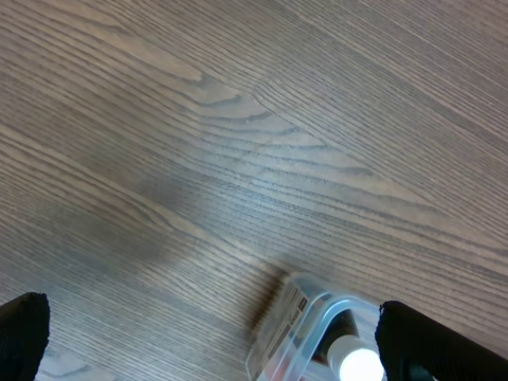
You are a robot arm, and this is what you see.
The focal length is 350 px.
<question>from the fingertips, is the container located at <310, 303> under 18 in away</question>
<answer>yes</answer>
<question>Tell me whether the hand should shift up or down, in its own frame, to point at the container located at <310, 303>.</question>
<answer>down</answer>
